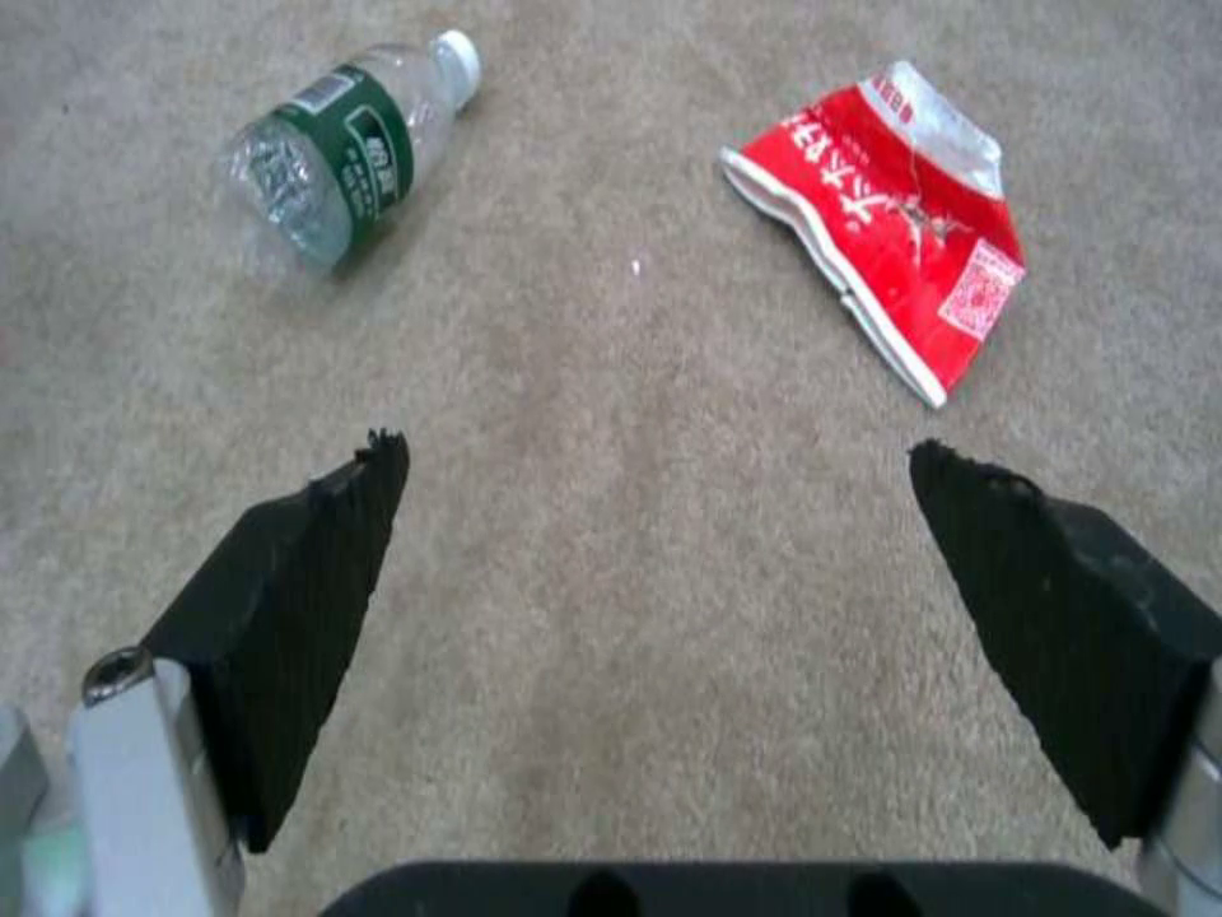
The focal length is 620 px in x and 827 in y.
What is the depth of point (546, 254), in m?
0.355
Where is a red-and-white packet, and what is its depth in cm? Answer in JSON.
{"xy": [892, 223], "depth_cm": 34.5}
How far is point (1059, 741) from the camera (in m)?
0.088
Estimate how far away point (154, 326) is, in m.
0.329
